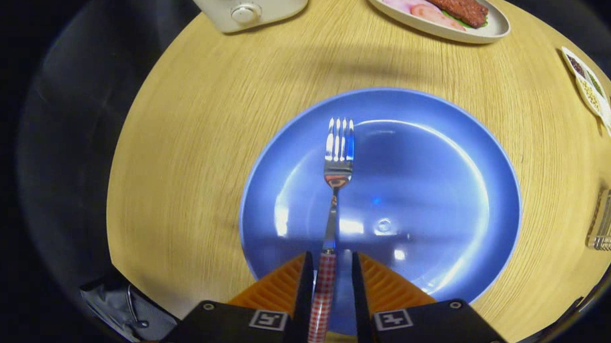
Estimate the camera's range to the spot at (465,68). Use centimeters. Digits only. -> 15.6
What's the distance to the spot at (453,49) from the camera position (centimeters)? Digits only. -> 16.1
Less than 12 cm between the lens and the spot at (386,26)? -> no
